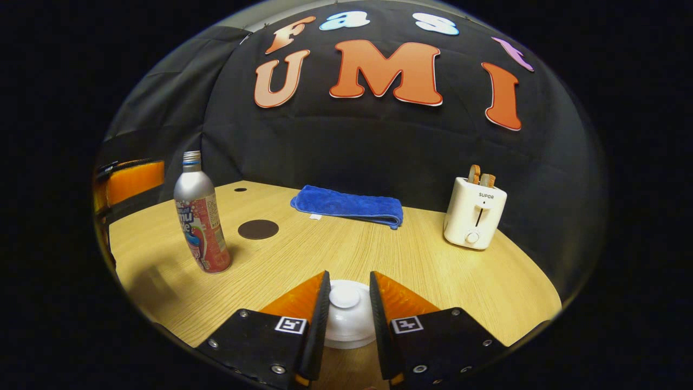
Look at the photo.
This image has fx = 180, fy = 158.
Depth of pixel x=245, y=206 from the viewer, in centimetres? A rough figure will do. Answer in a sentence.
Measured from the camera, pixel x=245, y=206 is 49 centimetres away.
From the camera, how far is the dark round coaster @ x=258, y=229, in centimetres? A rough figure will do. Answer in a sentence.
Relative to the camera, the dark round coaster @ x=258, y=229 sits at a depth of 37 centimetres.
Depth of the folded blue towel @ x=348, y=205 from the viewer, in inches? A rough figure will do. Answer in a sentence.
The z-distance from the camera to the folded blue towel @ x=348, y=205 is 21 inches.
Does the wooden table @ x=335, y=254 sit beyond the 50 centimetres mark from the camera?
no
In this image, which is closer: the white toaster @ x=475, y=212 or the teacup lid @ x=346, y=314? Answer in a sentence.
Of the teacup lid @ x=346, y=314 and the white toaster @ x=475, y=212, the one nearer the lens is the teacup lid.
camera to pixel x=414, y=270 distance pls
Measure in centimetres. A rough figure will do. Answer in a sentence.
Looking through the camera, pixel x=414, y=270 is about 27 centimetres away.
